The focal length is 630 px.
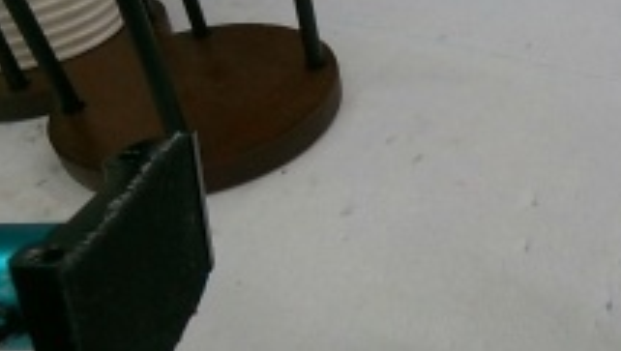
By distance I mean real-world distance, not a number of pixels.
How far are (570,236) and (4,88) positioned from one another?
0.738 feet

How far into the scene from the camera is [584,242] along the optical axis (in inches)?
6.51

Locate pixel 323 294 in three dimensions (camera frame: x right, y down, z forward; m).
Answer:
(0.004, 0.032, 0.168)

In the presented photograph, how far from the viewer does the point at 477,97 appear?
23.1 cm

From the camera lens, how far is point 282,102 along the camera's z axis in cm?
22.7

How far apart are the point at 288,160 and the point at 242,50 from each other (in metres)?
0.069

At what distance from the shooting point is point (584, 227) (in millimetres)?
170

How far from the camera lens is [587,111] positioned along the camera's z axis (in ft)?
0.696

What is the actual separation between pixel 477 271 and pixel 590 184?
0.050 meters

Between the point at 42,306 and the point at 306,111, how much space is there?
0.155 metres

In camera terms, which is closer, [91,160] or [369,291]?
[369,291]

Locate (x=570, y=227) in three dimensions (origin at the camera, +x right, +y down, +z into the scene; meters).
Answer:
(0.074, 0.015, 0.171)

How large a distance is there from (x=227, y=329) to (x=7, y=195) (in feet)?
0.356

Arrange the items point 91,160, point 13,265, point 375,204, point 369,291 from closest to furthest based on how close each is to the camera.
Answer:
point 13,265
point 369,291
point 375,204
point 91,160

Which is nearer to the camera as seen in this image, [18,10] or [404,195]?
[404,195]

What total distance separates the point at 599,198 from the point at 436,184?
0.049m

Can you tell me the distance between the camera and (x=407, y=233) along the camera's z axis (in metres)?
0.181

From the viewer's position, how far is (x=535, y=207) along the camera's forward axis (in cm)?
18.0

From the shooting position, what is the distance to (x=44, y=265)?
0.070 meters

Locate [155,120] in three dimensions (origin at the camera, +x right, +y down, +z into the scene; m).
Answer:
(-0.053, -0.019, 0.231)

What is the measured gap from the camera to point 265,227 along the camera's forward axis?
0.636 ft

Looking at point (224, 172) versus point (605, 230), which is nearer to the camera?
point (605, 230)

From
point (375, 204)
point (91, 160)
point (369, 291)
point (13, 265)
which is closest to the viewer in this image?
point (13, 265)
